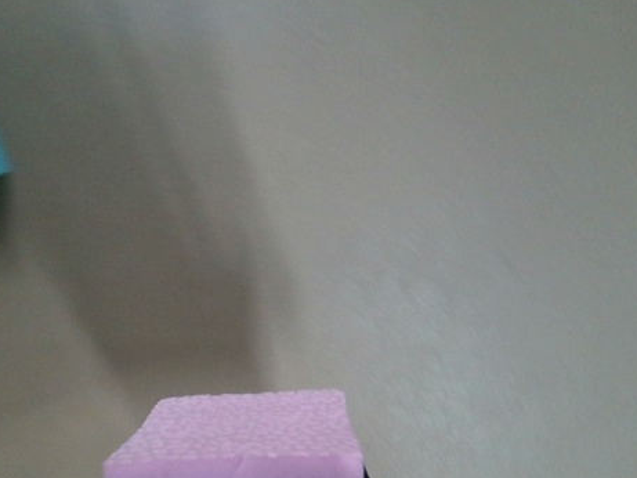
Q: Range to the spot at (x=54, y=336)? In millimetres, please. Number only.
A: 233
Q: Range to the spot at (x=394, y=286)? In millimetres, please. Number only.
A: 244
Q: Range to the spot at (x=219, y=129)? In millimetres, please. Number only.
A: 231
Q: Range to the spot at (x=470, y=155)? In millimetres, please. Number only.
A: 242
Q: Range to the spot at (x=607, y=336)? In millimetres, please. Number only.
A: 256
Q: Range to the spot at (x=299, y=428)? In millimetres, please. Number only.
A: 132
